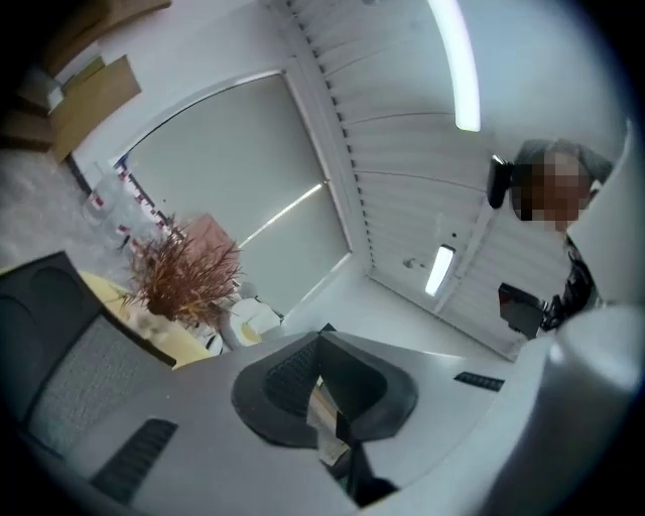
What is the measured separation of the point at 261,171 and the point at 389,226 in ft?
6.96

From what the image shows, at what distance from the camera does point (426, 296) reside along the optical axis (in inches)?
111.42

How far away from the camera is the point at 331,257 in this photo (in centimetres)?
305.2

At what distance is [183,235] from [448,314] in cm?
446.8

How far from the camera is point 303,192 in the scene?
214.2 centimetres

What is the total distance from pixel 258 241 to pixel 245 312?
37.99 inches

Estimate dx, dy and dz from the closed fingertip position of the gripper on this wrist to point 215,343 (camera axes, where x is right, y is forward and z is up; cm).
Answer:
(-67.7, 68.0, -49.7)

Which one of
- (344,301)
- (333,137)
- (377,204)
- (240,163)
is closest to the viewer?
(240,163)

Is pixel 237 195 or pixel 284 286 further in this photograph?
pixel 284 286

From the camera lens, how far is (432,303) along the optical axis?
2.68 m

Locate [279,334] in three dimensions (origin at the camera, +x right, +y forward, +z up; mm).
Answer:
(-555, 1962, -1071)

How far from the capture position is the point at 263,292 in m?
2.37

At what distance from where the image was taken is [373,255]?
11.324ft

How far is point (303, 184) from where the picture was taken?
2087mm

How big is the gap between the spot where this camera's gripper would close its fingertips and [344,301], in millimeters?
3653

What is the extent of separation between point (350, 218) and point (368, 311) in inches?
82.56

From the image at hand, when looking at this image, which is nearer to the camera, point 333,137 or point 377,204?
point 333,137

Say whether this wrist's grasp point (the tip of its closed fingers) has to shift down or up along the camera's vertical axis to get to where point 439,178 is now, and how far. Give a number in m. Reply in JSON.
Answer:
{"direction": "up", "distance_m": 0.915}

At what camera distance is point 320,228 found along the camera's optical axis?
261.5cm

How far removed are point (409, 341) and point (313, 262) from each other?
2492 millimetres

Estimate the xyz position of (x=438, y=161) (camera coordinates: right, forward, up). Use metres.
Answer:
(1.236, 1.181, 0.995)

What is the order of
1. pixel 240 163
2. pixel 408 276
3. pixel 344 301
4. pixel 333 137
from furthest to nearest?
pixel 344 301 → pixel 408 276 → pixel 333 137 → pixel 240 163

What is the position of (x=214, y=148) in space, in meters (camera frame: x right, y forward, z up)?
(-1.131, 1.234, 1.175)

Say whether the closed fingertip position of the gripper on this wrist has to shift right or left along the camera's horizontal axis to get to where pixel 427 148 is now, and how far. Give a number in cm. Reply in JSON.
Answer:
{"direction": "right", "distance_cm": 111.0}

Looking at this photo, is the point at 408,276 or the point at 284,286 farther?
the point at 408,276

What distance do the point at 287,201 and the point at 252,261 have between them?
0.99 meters

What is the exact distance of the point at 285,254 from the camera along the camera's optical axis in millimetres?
2376
